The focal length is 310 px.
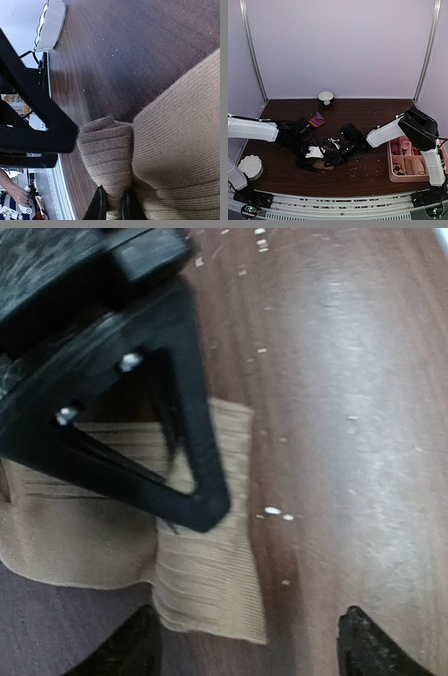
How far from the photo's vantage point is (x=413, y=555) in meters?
0.117

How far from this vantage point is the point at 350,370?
12.5 cm

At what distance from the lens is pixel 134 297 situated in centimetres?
6.6

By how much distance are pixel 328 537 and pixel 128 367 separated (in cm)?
10.1

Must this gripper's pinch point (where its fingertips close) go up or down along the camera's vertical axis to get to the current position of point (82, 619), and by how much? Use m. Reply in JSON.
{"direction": "down", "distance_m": 0.031}

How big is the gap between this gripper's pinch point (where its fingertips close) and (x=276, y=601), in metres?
0.038

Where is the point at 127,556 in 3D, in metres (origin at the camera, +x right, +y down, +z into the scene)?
(-0.045, 0.048, 0.136)

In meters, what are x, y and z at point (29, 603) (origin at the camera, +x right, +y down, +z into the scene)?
(-0.114, 0.086, 0.144)

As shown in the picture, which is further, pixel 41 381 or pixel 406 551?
pixel 406 551

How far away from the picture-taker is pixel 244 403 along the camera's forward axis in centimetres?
13.1

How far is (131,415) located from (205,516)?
0.195 ft

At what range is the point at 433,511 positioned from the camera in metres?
0.116

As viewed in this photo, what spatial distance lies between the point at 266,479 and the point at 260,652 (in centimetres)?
8.1

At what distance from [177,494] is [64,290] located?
0.069 m

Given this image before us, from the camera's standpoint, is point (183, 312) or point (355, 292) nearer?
point (183, 312)

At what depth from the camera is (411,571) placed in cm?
11.6

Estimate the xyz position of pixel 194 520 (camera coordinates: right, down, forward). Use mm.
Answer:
(-10, 24, 107)

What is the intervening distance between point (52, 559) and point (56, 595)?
0.067 ft

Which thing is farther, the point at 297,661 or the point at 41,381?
the point at 297,661

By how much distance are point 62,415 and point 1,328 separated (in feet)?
0.101

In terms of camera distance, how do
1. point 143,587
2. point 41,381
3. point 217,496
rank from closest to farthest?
1. point 41,381
2. point 217,496
3. point 143,587

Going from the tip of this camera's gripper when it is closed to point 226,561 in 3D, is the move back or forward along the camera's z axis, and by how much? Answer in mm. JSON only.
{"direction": "forward", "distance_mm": 29}

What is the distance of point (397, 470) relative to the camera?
0.394ft

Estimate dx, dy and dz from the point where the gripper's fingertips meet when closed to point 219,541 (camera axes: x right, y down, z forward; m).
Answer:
(-0.009, -0.021, 0.028)

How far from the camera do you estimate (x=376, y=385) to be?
123 mm

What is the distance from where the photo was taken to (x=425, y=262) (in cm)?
12.1

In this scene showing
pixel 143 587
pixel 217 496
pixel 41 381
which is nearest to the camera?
pixel 41 381
